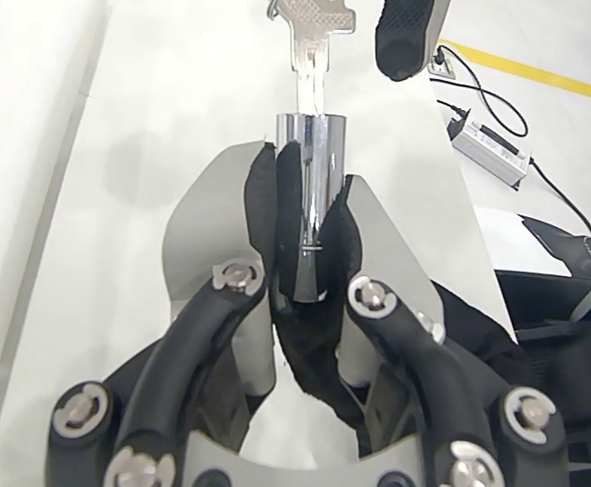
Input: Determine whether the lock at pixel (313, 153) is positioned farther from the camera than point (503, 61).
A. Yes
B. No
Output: B
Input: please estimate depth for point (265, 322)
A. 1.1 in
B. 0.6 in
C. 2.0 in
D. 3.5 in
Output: D
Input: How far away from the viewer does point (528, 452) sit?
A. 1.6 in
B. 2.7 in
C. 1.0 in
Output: B
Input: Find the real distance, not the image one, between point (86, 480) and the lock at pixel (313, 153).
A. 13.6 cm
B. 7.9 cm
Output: B
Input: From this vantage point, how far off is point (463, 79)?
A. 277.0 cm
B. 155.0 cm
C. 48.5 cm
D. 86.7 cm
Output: B
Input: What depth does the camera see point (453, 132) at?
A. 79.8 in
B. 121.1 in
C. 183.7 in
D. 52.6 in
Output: D
